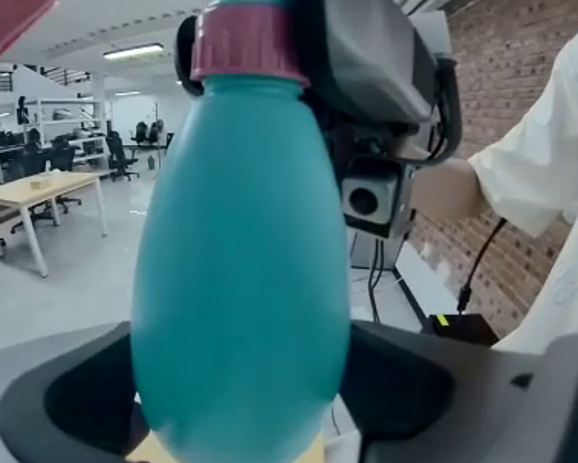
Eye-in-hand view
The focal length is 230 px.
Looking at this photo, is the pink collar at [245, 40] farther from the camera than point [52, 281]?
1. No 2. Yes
1. No
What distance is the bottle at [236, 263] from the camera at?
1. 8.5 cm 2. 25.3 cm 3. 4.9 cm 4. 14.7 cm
3. 4.9 cm
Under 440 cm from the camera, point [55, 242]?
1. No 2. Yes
2. Yes
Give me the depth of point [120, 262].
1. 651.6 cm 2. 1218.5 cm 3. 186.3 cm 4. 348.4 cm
3. 186.3 cm
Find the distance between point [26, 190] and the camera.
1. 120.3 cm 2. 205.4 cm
1. 120.3 cm
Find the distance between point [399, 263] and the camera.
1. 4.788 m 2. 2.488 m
2. 2.488 m
